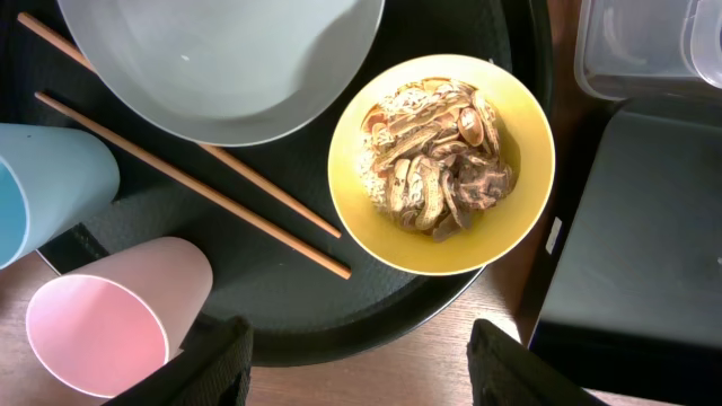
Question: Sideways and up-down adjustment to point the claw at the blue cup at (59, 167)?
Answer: 16.4 cm to the left and 0.6 cm up in the gripper's own frame.

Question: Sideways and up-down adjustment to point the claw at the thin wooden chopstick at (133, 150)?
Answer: 15.3 cm to the left and 0.1 cm up in the gripper's own frame.

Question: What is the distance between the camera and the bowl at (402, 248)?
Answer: Depth: 22.7 cm.

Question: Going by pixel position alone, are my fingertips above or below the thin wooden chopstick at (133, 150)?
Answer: The fingertips appear below the thin wooden chopstick at (133, 150) in the photo.

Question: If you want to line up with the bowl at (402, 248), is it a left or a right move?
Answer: Right, no doubt.

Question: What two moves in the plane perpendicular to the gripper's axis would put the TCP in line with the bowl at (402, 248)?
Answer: The sideways and vertical offset from the gripper's axis to the bowl at (402, 248) is 2.7 cm to the right and 4.9 cm down.

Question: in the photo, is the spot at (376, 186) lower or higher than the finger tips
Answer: In the photo, the spot at (376, 186) appears higher than the finger tips.

